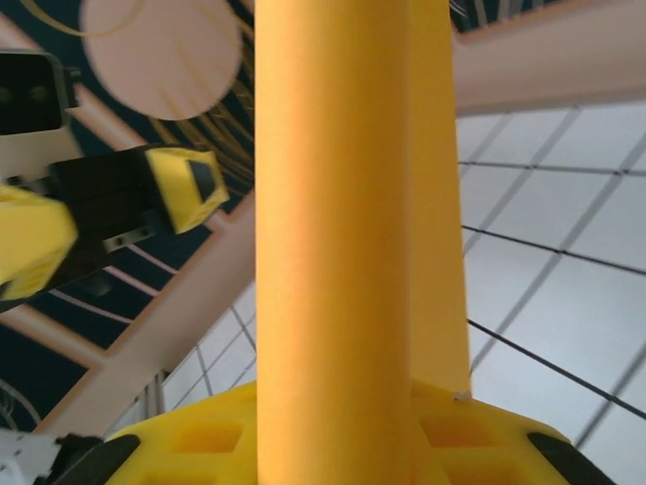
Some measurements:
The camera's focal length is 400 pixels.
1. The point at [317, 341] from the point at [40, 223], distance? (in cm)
16.5 cm or so.
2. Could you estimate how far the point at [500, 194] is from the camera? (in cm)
Depth: 47.3 cm.
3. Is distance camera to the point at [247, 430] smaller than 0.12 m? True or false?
true
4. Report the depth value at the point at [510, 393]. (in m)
Depth: 0.315 m.
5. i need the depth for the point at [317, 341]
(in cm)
It's about 4.8 cm away.
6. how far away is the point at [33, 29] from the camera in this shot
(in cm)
Around 60.9 cm.
